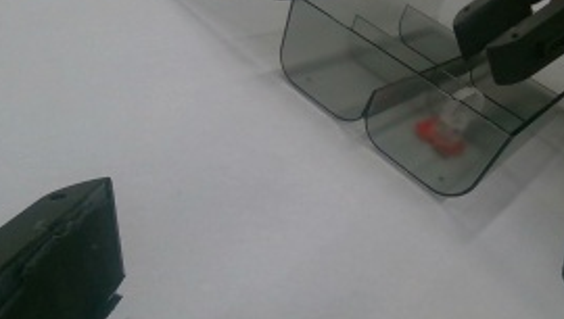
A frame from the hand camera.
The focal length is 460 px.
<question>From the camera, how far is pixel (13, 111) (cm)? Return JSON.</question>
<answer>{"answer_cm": 18.1}</answer>
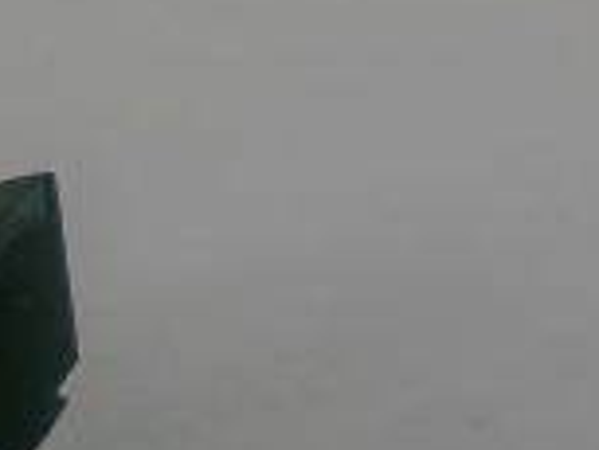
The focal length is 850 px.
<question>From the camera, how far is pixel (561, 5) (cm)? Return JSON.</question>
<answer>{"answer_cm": 24.4}</answer>
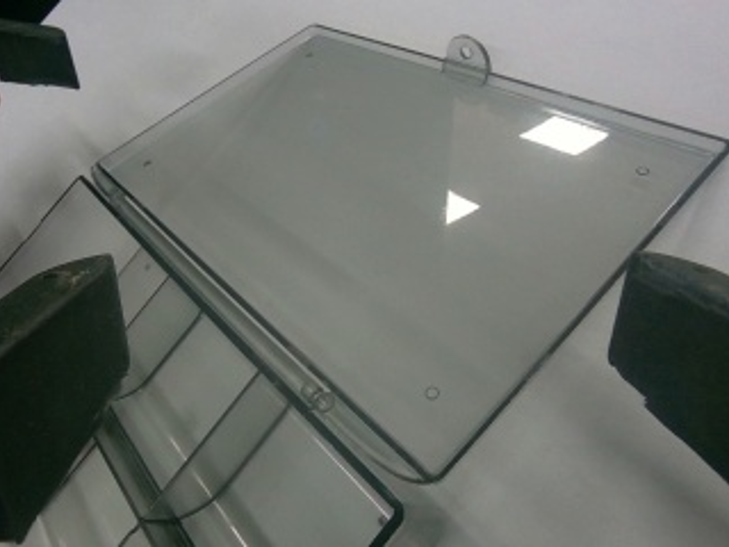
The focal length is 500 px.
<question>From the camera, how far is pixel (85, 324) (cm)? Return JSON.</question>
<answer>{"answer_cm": 6.8}</answer>
